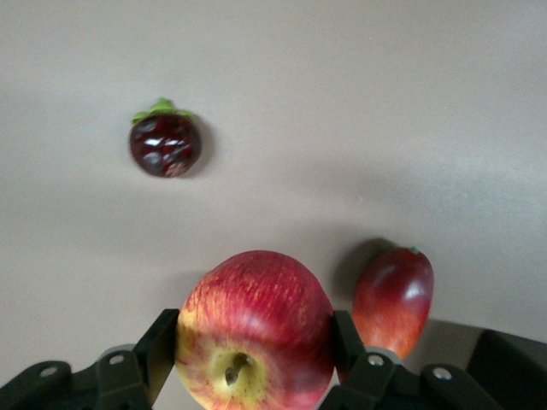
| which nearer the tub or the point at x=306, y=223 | No tub visible. |
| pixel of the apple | x=255, y=332 |
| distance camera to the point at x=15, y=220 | 13 inches. |
